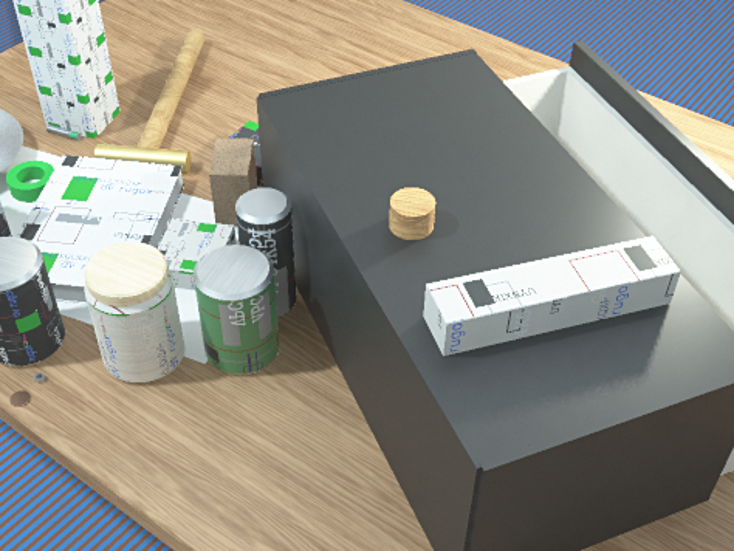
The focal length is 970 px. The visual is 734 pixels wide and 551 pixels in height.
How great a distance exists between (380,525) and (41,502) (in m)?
0.897

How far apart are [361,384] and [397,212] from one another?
0.564 ft

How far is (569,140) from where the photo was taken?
112.9 cm

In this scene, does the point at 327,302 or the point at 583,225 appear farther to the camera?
the point at 327,302

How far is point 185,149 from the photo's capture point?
1204 mm

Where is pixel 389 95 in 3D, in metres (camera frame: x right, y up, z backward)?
(0.023, 0.182, -0.982)

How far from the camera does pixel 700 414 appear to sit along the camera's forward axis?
724 millimetres

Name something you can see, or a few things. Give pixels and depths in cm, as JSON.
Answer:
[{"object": "cylinder", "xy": [412, 214], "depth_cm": 80.7}, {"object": "box", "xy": [65, 44], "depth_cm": 112.7}, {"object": "can", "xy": [13, 301], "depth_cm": 88.2}]

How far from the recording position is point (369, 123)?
0.947m

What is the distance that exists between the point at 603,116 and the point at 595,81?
1.67 inches

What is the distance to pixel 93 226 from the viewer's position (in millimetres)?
1055

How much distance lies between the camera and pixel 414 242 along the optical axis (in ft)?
2.694

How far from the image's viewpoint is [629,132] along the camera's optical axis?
101.2 cm

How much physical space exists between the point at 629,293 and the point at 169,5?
968mm

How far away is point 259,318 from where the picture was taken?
89.3 centimetres

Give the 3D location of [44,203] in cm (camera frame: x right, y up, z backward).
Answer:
(-35.9, 8.0, -108.3)
